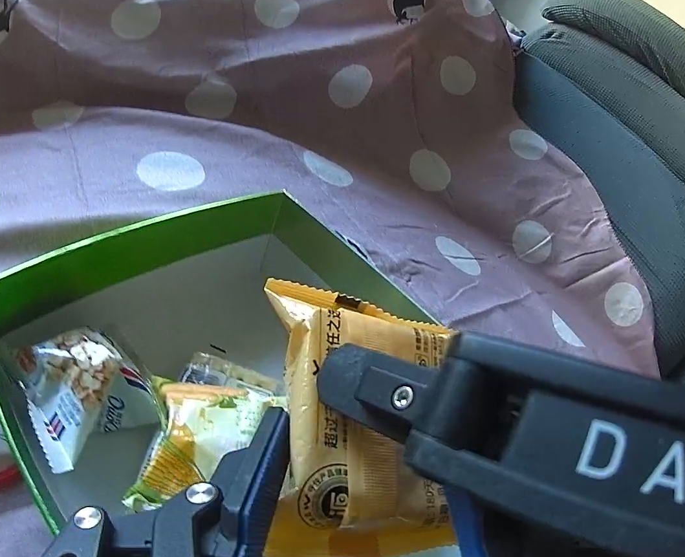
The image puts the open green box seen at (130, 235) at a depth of 18 cm.
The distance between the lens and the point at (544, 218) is 57 cm.
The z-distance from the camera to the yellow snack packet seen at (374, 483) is 10 cm.
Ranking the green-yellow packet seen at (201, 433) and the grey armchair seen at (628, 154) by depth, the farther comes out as the grey armchair.
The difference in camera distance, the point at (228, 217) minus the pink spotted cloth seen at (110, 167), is -8 cm.
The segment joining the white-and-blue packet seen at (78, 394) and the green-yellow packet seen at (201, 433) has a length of 6 cm.
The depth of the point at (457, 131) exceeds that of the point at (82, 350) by 45 cm.
